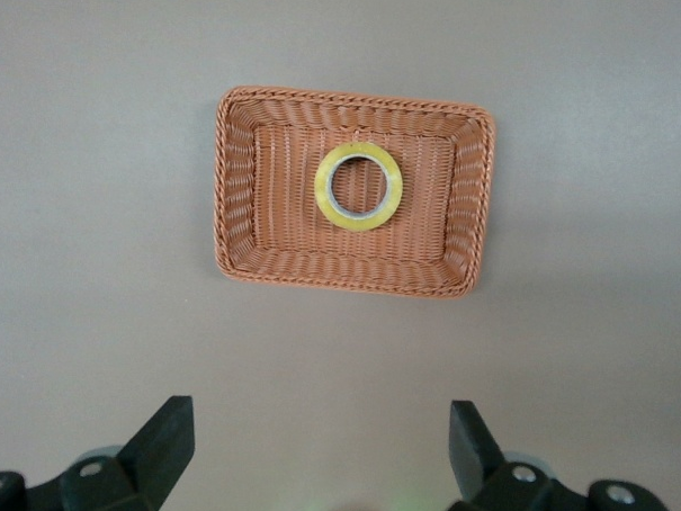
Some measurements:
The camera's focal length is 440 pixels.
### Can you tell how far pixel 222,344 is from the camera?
0.663 metres from the camera.

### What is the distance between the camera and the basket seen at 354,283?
Approximately 0.574 metres.

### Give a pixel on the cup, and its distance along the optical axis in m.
I can't spot any cup.

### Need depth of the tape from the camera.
Somewhere near 0.609 metres.

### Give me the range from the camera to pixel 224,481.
Estimated at 0.705 metres.

